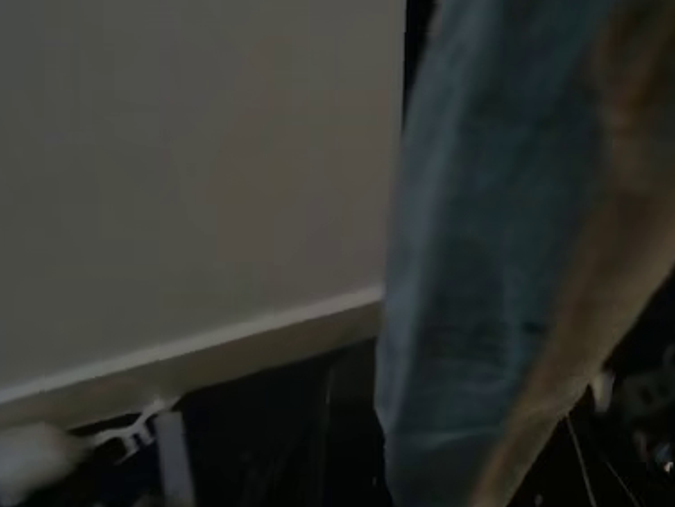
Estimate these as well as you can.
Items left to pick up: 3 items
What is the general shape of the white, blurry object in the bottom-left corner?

Rounded

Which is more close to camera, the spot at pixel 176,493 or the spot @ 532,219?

spot @ 532,219

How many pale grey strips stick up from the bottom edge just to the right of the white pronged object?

There is one pale grey strip.

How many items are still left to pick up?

There are 3 items left to pick up.

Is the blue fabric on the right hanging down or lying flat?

Hanging down

